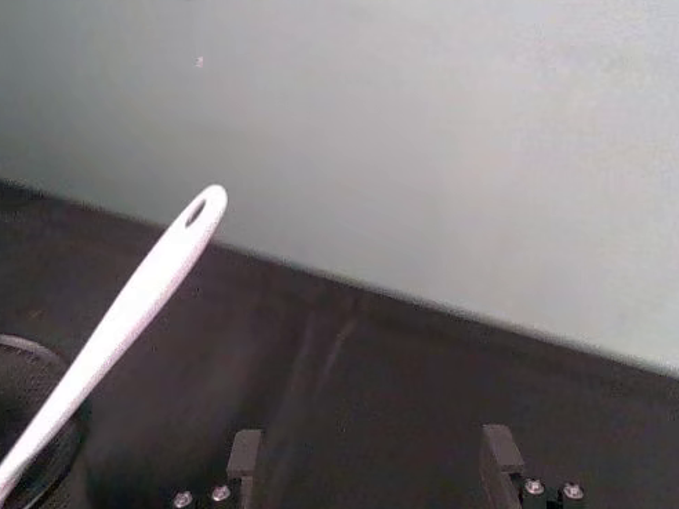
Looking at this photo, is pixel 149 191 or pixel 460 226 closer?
pixel 460 226

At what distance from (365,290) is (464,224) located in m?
0.355

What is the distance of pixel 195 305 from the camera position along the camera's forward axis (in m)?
0.381

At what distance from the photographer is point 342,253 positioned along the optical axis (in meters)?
0.804

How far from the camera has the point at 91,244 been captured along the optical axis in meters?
0.413

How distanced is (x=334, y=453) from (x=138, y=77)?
61.4cm

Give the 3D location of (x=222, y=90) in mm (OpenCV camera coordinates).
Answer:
(-152, -215, 705)

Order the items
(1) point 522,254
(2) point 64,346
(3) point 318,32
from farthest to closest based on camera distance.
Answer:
(1) point 522,254, (3) point 318,32, (2) point 64,346

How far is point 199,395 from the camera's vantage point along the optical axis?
0.320 meters

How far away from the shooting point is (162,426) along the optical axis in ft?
0.985

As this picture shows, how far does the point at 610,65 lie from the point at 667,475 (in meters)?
0.433

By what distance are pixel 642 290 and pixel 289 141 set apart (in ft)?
1.660

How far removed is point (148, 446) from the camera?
0.290 m

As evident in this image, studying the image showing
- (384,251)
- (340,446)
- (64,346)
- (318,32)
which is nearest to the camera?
(340,446)

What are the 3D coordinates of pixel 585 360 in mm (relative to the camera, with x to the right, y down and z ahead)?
(168, 72, 371)

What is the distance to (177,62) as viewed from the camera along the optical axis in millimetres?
699

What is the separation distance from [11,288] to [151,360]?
0.122 m

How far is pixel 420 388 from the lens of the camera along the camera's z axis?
1.117 ft

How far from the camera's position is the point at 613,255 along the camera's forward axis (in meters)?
0.696

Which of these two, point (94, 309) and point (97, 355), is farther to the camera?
point (94, 309)

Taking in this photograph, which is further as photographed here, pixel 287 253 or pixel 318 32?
pixel 287 253

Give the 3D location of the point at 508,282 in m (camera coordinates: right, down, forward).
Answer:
(0.236, 0.039, 0.761)

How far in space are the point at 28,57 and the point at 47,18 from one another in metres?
0.073
